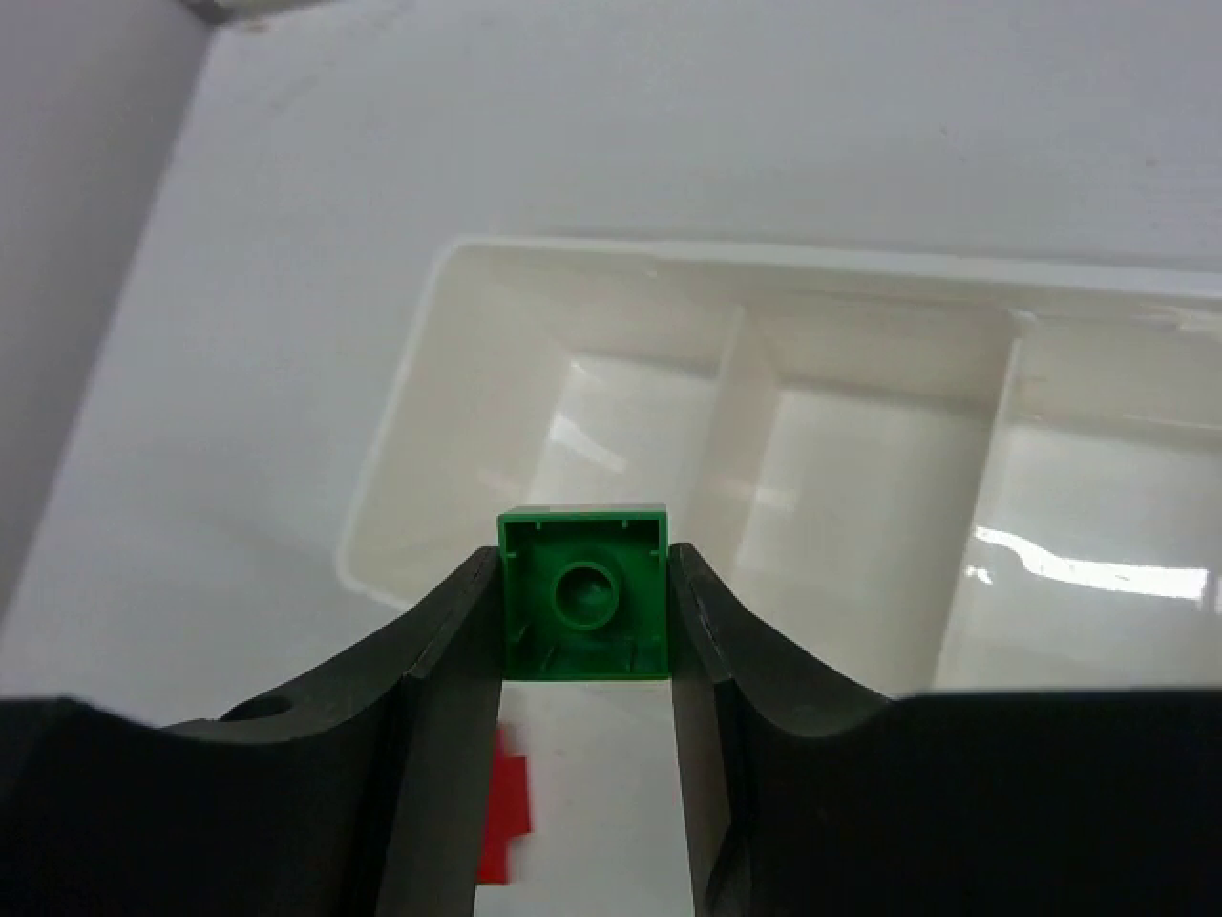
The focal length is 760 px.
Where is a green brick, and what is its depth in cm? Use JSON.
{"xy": [583, 568], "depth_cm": 14.0}
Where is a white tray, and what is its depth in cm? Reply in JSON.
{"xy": [944, 467], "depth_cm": 27.5}
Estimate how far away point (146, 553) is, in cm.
48.9
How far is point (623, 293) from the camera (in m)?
0.29
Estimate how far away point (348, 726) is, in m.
0.07
